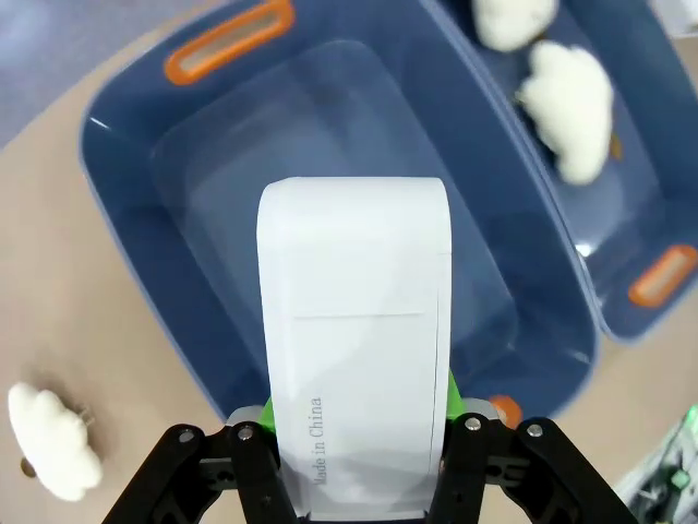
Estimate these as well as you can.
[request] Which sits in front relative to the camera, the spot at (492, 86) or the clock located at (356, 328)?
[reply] the clock located at (356, 328)
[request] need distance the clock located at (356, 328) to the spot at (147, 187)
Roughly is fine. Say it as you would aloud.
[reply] twenty-one centimetres
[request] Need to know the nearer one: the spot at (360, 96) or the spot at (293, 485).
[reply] the spot at (293, 485)
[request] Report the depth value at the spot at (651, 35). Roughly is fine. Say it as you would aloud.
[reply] twenty centimetres
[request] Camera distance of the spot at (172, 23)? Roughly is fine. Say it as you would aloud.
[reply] twenty-five centimetres
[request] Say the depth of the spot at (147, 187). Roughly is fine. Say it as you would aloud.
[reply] twenty-three centimetres
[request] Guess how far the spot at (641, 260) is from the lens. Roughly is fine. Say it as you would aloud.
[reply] twenty-six centimetres
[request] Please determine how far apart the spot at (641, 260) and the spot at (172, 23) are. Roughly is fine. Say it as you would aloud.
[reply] forty-two centimetres
